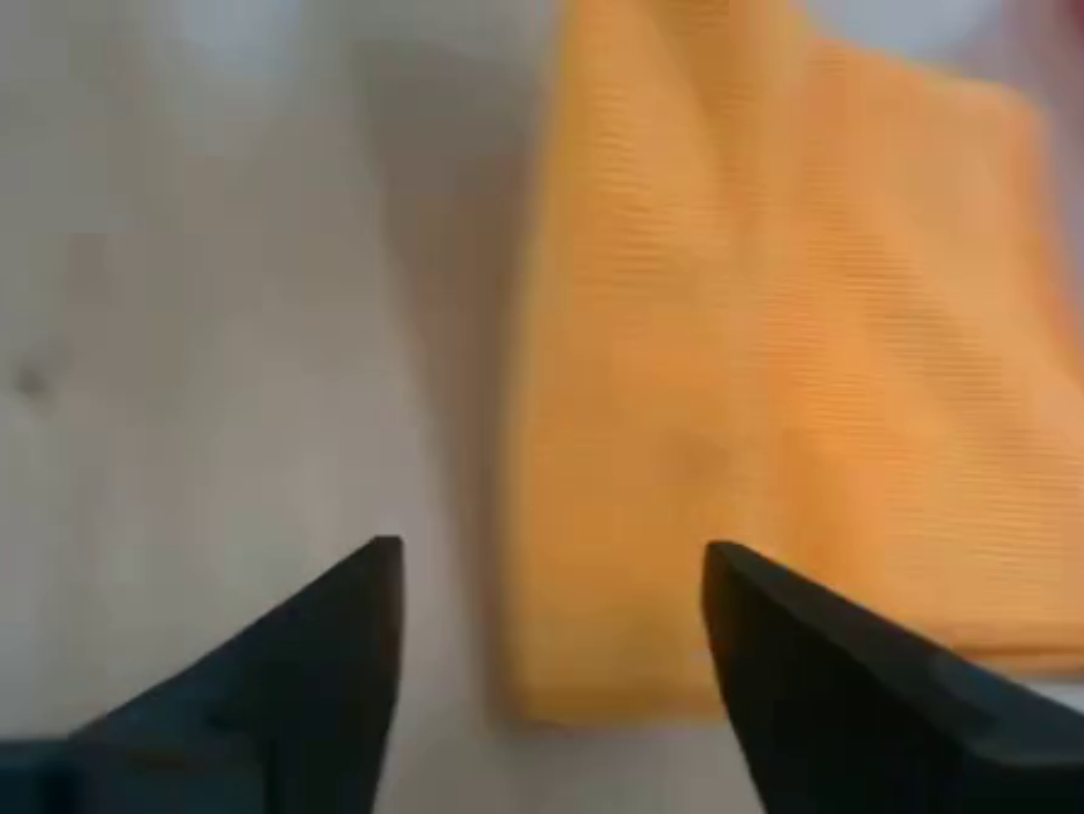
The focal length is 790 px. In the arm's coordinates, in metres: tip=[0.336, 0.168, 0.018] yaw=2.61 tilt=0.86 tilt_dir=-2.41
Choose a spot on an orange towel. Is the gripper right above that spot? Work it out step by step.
Orange towel: pixel (815, 365)
Where the gripper would land: (524, 606)
Offset right in the image ≈ 0.067 m
Offset up in the image ≈ 0.057 m
Image right, in the arm's axes = (cos(yaw), sin(yaw)) = (cos(2.61), sin(2.61)) = (-0.862, 0.507)
Image up, in the arm's axes = (-sin(yaw), cos(yaw)) = (-0.507, -0.862)
Move = offset right * image right + offset up * image up = 0.067 * (-0.862, 0.507) + 0.057 * (-0.507, -0.862) = (-0.087, -0.015) m
Target = tip + move = (0.336, 0.168) + (-0.087, -0.015) = (0.249, 0.153) m
Distance to move = sqrt((-0.087)^2 + (-0.015)^2) = 0.088 m
Lined up (within 0.02 m)? 0.088 >= 0.02, so no
